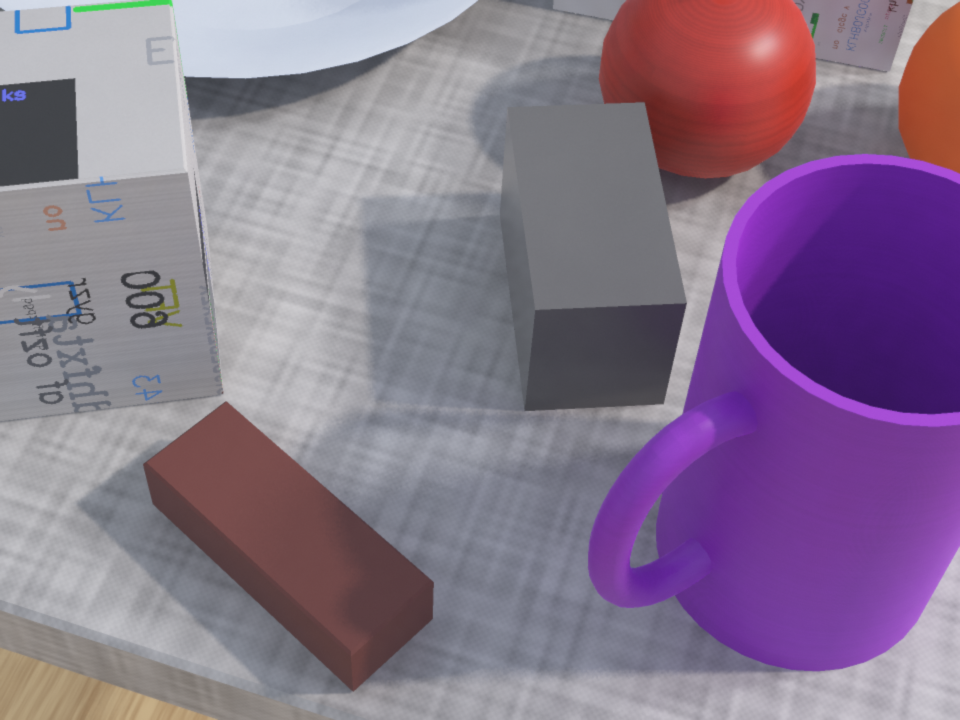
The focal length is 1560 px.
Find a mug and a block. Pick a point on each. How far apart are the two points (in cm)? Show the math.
Mug: at (804, 461), depth ≈ 33.9 cm
Block: at (290, 544), depth ≈ 40.1 cm
Difference in the image plane ≈ 12.2 cm
Depth difference = 40.1 − 33.9 = 6.2 cm
Total distance = √(difference in the image plane² + depth difference²) = √(12.2² + 6.2²) = 13.7 cm
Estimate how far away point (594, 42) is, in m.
0.551
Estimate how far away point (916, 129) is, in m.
0.483
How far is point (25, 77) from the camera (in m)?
0.396
